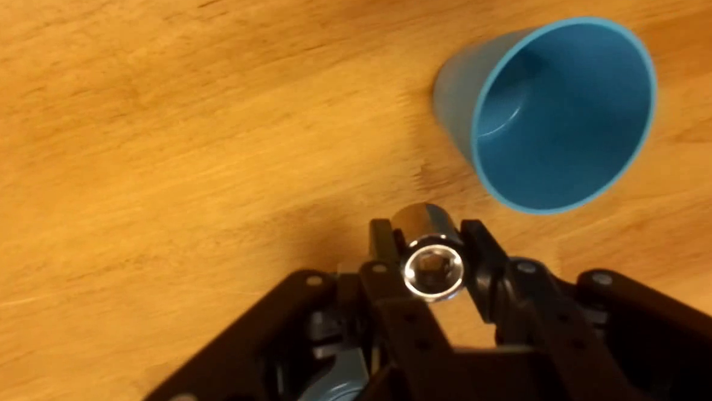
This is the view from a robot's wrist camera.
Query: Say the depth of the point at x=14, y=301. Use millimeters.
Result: 256
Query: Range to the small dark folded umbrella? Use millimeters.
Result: small dark folded umbrella not visible
